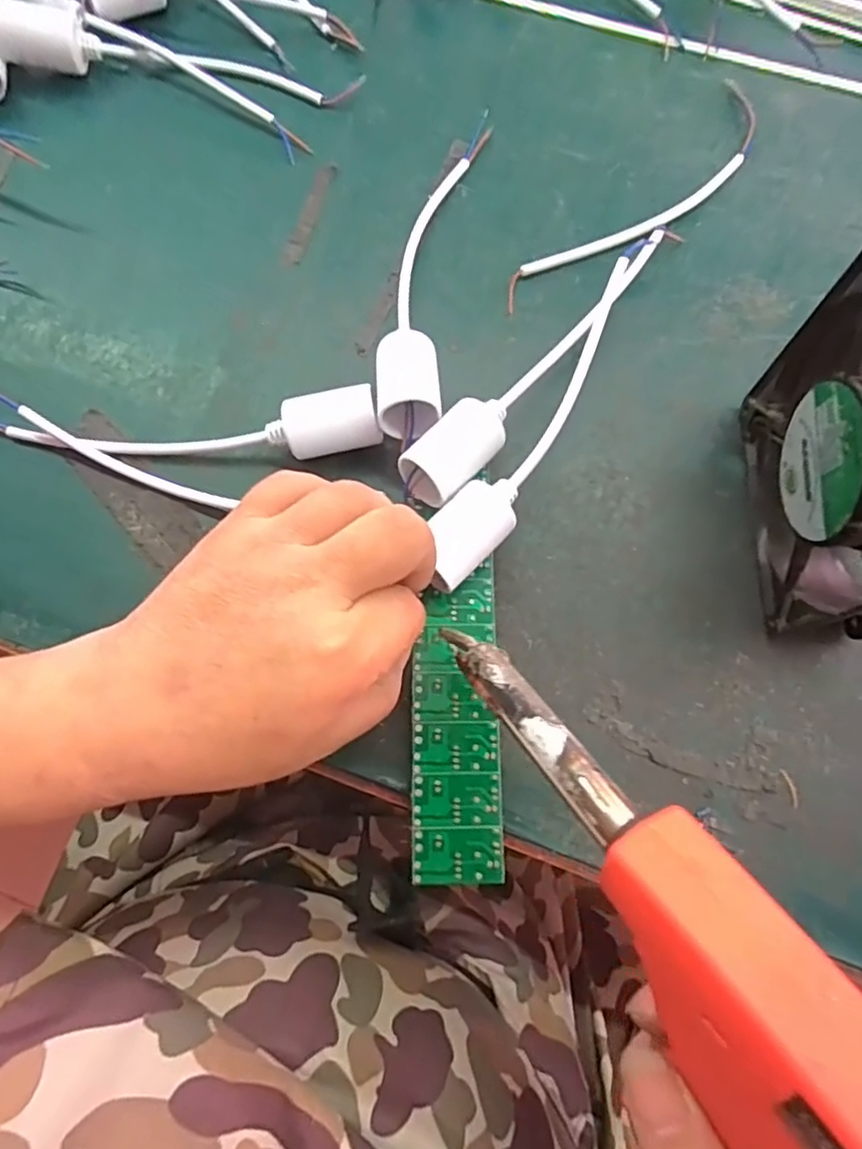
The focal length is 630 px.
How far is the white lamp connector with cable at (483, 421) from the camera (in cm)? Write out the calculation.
Endpoints: (402, 480), (665, 230)
True size ≈ 17.4 cm
Apparent size = sqrt((665 - 402)^2 + (480 - 230)^2) = 363 px
Depth = focal length * true size / apparent size = 630 * 17.4 / 363 = 30.2 cm
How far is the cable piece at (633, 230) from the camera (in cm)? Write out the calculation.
Endpoints: (509, 314), (748, 99)
True size ≈ 17.9 cm
Apparent size = sqrt((748 - 509)^2 + (314 - 99)^2) = 321 px
Depth = focal length * true size / apparent size = 630 * 17.9 / 321 = 35.1 cm
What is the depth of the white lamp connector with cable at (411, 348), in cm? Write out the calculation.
Endpoints: (483, 117), (427, 431)
True size ≈ 16.0 cm
Apparent size = sqrt((483 - 427)^2 + (431 - 117)^2) = 319 px
Depth = focal length * true size / apparent size = 630 * 16.0 / 319 = 31.6 cm
